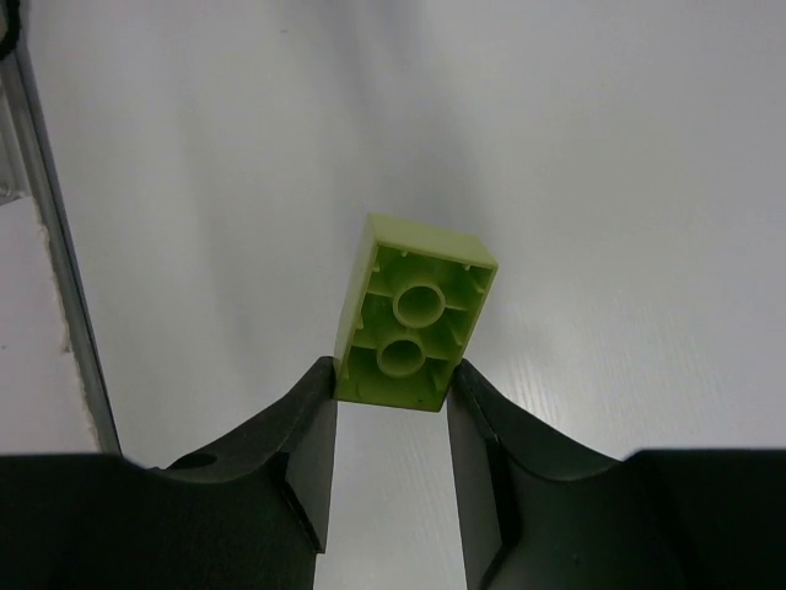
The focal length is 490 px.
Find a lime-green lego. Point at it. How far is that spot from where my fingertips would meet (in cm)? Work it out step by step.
Where the fingertips would meet: at (392, 371), depth ≈ 14.9 cm
Lime-green lego: at (421, 279), depth ≈ 11.4 cm
Ahead = object depth − fingertip depth = 11.4 − 14.9 = -3.5 cm
Right of the fingertips ≈ 0.7 cm
Down from the fingertips ≈ -2.7 cm
Distance = √(ahead² + right² + down²) = √((-3.5)² + 0.7² + (-2.7)²) = 4.5 cm
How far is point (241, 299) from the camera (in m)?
0.360
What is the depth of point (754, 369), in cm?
31.0
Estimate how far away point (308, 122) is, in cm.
35.1
